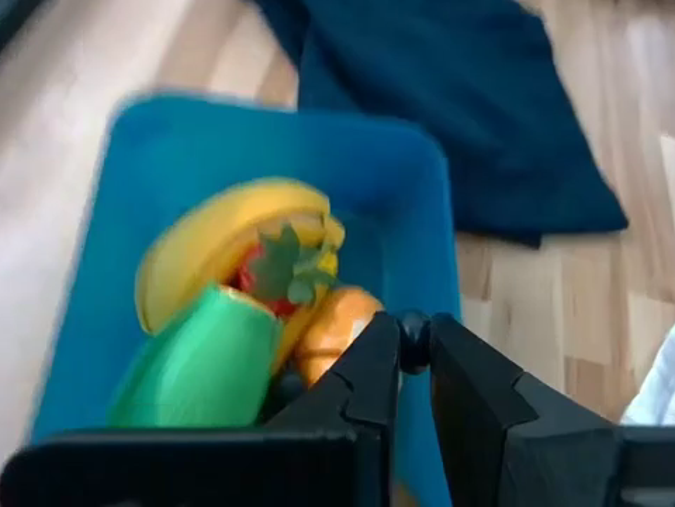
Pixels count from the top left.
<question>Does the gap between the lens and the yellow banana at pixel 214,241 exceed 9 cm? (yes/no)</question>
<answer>yes</answer>
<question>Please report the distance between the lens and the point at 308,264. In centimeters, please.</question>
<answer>19.2 cm</answer>
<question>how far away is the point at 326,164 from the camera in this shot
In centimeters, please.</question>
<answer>21.1 cm</answer>
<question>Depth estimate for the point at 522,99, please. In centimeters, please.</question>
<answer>30.8 cm</answer>
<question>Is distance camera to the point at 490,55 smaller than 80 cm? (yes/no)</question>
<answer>yes</answer>
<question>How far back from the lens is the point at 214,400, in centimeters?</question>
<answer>15.6 cm</answer>
